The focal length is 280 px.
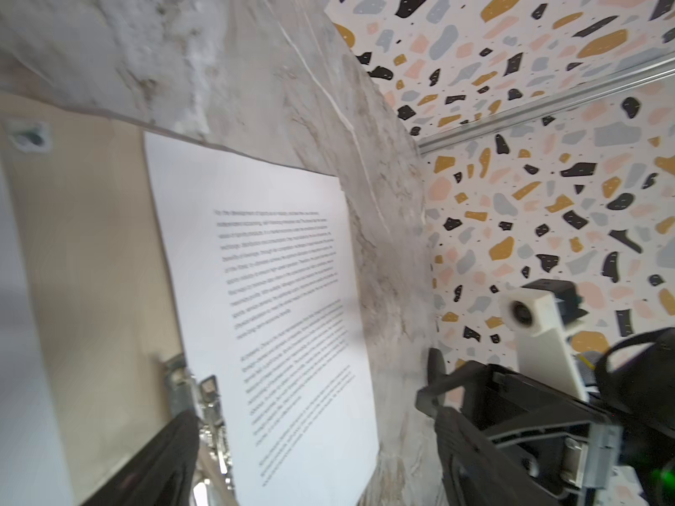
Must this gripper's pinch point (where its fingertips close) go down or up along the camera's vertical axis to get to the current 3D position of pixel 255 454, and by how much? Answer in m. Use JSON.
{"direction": "down", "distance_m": 0.063}

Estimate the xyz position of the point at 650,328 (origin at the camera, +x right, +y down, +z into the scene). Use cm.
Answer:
(62.8, 14.3, 61.6)

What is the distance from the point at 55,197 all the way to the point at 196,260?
0.206 ft

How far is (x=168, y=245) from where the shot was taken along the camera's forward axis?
14.0 centimetres

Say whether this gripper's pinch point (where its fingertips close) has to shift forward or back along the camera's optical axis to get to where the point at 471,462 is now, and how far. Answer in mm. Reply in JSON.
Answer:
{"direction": "back", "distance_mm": 20}

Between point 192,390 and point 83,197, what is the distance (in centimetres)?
9.7

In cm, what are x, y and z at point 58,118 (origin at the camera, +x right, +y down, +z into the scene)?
(-11.1, -5.0, 10.8)

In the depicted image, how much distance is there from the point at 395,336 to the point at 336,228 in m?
0.212

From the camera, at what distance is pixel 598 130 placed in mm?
650

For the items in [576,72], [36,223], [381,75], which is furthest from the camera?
[576,72]

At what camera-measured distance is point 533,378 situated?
252 millimetres

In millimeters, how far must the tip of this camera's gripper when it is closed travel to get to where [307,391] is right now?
143

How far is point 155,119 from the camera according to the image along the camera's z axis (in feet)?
0.470

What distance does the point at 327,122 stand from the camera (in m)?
0.313

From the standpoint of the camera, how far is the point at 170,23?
159 millimetres

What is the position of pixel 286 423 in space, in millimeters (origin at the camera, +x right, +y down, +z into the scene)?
(-38, 115, 198)

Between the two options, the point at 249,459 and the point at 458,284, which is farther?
the point at 458,284

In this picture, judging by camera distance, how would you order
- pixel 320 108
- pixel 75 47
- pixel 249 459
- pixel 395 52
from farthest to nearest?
pixel 395 52 → pixel 320 108 → pixel 249 459 → pixel 75 47

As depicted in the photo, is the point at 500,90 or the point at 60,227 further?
the point at 500,90

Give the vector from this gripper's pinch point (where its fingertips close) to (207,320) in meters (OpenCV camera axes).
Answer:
(-0.066, -0.019, 0.061)

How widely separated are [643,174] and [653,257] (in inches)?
6.07

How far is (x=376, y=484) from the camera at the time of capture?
1.047 ft

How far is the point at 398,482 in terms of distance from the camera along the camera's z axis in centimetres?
38.2

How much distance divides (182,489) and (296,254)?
0.170 meters

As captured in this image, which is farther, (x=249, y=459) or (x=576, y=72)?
(x=576, y=72)

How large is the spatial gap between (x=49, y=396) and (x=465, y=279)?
2.586ft

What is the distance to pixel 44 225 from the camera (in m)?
0.099
